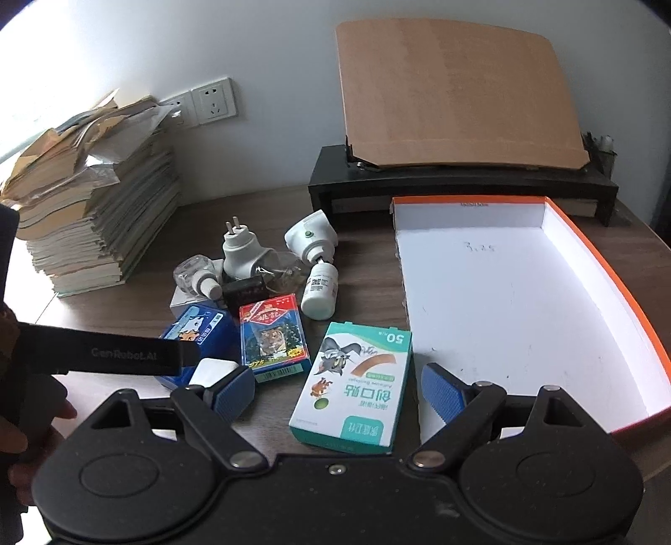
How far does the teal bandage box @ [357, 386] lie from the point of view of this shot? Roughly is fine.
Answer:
0.21 m.
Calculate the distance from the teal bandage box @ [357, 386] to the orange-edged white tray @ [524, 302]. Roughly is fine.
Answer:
0.20 m.
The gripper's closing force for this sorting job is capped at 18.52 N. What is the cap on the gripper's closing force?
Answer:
The closing force is capped at 18.52 N.
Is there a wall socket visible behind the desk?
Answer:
Yes, there is.
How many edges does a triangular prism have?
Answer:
A triangular prism has nine edges.
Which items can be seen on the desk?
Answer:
Paper stack, small boxes, white bottle, plug, open tray, black riser, brown board
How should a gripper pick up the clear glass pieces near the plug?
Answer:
Grip them gently and avoid squeezing hard, since glass can crack.
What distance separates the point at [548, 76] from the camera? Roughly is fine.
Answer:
0.34 m.
